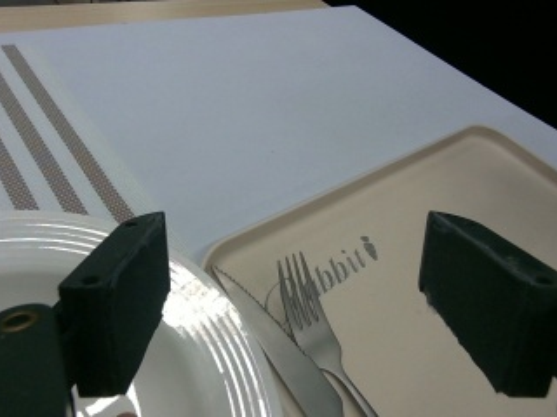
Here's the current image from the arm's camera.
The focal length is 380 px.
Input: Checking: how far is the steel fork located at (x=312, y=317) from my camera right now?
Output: 219 millimeters
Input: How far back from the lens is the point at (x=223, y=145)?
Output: 306 millimeters
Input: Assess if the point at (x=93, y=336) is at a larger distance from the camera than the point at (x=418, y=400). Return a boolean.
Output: false
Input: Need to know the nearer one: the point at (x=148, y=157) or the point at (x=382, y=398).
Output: the point at (x=382, y=398)
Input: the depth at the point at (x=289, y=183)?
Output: 295 millimeters
